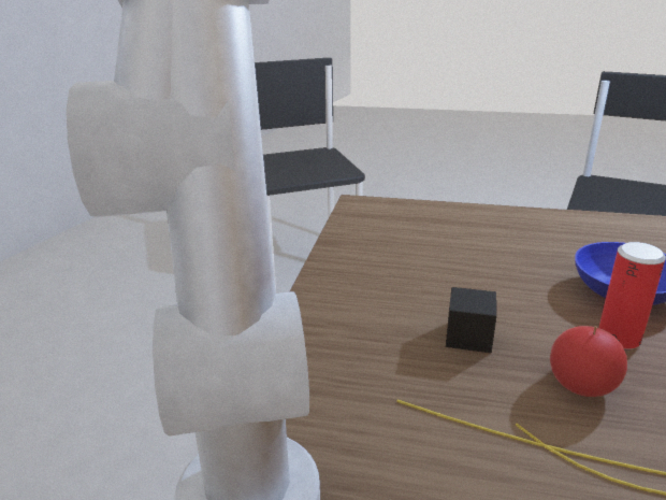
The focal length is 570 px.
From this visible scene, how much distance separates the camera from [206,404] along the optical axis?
41.0 cm

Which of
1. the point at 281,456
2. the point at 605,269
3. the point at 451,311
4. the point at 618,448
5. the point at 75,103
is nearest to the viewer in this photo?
the point at 75,103

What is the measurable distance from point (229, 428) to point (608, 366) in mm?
423

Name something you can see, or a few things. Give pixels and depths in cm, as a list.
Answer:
- can (632, 293): 70.0 cm
- cube (472, 319): 72.3 cm

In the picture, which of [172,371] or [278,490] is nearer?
[172,371]

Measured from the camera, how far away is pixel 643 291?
696 mm

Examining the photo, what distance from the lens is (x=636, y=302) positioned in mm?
704

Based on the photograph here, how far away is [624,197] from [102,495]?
1.905 m

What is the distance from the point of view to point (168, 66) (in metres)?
0.394

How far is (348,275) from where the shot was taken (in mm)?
922

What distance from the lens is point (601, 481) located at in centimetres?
56.0

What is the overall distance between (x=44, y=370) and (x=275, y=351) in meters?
1.814

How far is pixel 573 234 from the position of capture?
1043 mm

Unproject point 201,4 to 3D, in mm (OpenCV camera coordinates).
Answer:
(-90, -167, 388)

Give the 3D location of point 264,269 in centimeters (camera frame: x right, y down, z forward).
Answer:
(-5.2, 1.5, 43.2)

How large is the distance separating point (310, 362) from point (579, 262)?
0.456m

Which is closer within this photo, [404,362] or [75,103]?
[75,103]

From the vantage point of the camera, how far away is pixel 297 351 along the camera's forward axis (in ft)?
1.373
